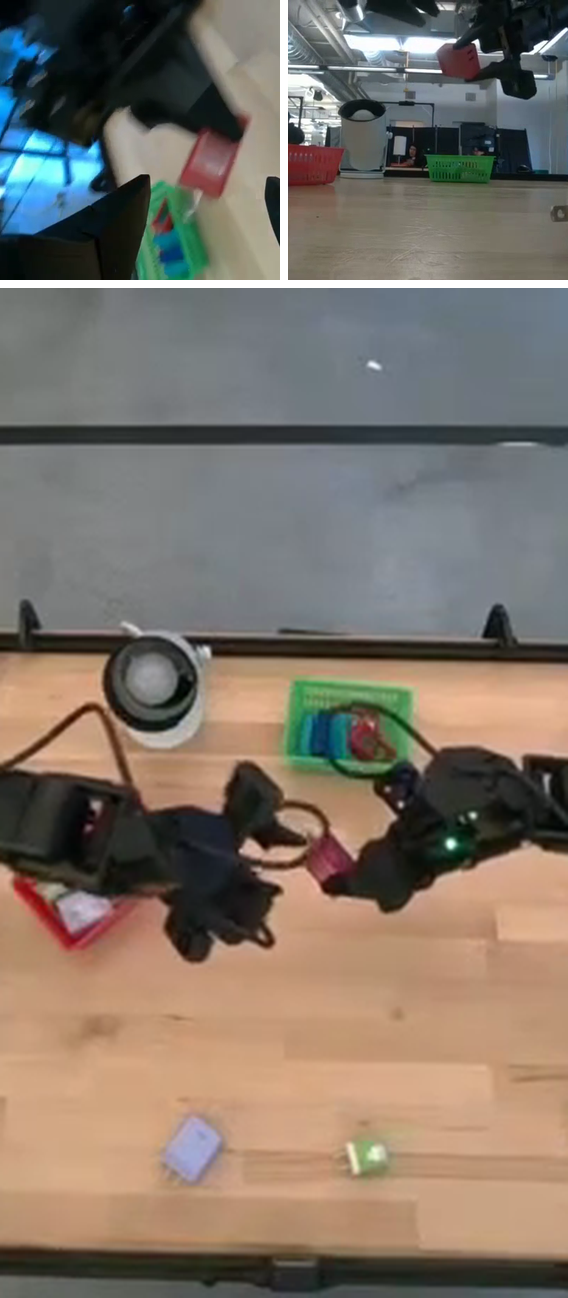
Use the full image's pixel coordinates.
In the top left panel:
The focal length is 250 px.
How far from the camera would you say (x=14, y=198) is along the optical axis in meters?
4.415

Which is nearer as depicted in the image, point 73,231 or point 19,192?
point 73,231

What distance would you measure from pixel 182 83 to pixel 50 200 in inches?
136.38

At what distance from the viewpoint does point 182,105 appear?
0.144 m

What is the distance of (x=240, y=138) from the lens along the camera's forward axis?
145mm

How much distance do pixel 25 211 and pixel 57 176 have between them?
1.126m

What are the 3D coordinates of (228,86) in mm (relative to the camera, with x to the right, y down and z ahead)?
(144, -89, 395)

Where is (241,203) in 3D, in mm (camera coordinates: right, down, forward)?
(145, 91, 342)

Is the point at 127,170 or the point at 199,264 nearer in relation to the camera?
the point at 199,264

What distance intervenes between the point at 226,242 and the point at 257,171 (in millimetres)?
115

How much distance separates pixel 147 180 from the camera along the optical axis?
0.103 m

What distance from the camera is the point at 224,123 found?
0.472 feet

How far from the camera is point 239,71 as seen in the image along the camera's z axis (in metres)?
0.381

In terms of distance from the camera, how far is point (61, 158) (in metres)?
3.258

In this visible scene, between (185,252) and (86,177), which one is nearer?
(185,252)

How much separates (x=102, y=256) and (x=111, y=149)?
599 millimetres

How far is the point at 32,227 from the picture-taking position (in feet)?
12.058
